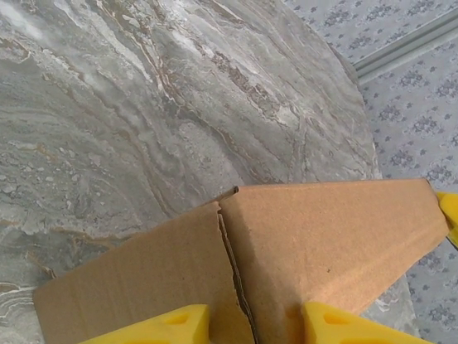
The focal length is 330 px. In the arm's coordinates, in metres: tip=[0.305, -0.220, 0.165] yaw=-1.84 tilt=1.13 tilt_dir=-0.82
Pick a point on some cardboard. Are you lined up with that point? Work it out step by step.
Cardboard: at (266, 249)
Spot straight below the gripper: (253, 321)
Error right in the picture: about -0.002 m
Error up in the picture: about 0.020 m
Picture right, in the arm's axes = (cos(yaw), sin(yaw)) = (cos(-1.84), sin(-1.84)) = (-0.266, -0.964)
Picture up, in the arm's axes = (-sin(yaw), cos(yaw)) = (0.964, -0.266)
Move = error right * picture right + error up * picture up = -0.002 * (-0.266, -0.964) + 0.020 * (0.964, -0.266) = (0.020, -0.003) m
Goal = tip + move = (0.305, -0.220) + (0.020, -0.003) = (0.325, -0.223) m
Distance to move = sqrt(0.020^2 + (-0.003)^2) = 0.02022 m
Lined up (within 0.02 m)? 0.02022 >= 0.02, so no
